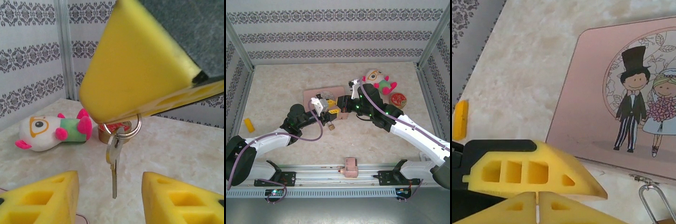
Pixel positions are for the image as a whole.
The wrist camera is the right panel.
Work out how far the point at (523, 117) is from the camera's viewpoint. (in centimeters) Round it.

52 cm

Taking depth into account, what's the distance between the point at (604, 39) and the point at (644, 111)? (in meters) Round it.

0.12 m

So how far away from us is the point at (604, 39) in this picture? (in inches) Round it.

14 in

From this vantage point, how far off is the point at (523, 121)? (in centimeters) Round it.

51 cm

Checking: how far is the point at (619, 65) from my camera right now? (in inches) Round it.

13 in

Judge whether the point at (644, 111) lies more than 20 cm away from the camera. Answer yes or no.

Yes

